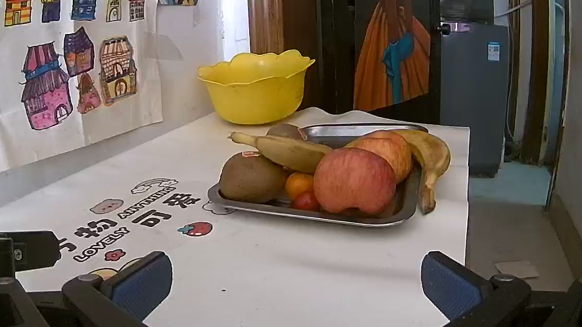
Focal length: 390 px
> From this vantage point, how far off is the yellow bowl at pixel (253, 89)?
24.1 in
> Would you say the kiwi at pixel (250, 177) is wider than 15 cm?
no
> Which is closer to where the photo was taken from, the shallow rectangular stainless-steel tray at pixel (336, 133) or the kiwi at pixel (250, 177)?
the kiwi
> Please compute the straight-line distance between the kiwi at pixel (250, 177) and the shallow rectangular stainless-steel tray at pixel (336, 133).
10.0 in
